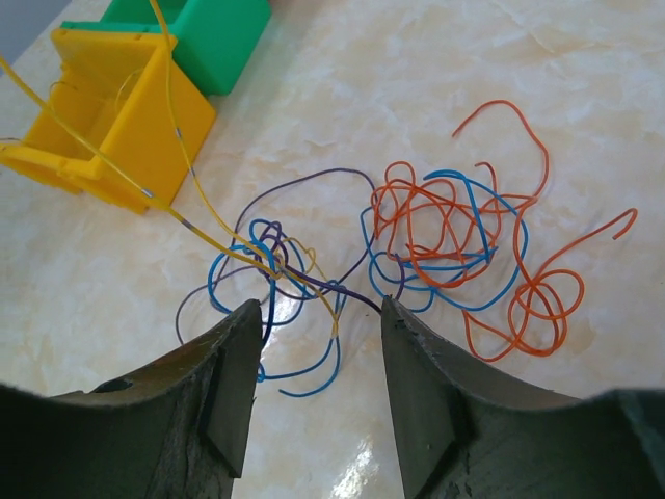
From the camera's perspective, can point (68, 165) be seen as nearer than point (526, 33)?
Yes

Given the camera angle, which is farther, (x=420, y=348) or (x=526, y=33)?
(x=526, y=33)

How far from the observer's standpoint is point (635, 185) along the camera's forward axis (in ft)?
0.779

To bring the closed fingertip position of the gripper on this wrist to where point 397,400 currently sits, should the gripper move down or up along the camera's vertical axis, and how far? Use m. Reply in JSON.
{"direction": "down", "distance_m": 0.022}

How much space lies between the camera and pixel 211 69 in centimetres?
33.9

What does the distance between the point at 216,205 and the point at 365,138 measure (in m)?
0.129

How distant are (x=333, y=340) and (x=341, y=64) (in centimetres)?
23.0

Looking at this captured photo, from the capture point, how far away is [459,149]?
281mm

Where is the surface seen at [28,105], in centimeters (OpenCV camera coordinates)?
(-35.1, -17.0, 46.5)

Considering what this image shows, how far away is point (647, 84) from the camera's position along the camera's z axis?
257 mm

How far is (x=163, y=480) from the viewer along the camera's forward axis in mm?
62

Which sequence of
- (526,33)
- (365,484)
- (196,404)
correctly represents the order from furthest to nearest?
(526,33) → (365,484) → (196,404)

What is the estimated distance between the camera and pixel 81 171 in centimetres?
27.0

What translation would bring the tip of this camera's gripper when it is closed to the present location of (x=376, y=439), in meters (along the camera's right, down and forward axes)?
(0.029, 0.086, 0.082)

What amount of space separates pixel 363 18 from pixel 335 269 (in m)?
0.232

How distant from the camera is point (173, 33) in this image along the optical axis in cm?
29.6

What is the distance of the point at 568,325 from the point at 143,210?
32.3 centimetres

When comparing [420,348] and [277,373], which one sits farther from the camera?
[277,373]

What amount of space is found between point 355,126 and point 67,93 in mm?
283

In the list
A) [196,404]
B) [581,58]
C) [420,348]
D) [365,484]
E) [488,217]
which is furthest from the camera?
[581,58]

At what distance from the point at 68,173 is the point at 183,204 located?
85mm

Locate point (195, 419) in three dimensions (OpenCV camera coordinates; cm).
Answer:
(-2.4, 2.9, 7.1)

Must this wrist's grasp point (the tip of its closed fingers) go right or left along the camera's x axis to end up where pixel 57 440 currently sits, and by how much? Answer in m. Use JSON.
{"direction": "left", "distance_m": 0.024}

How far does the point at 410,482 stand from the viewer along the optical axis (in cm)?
9.9

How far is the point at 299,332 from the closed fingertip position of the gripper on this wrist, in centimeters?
12.4

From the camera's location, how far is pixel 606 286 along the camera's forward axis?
0.733 ft

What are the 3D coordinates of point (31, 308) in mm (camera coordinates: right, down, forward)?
(-260, 48, 348)
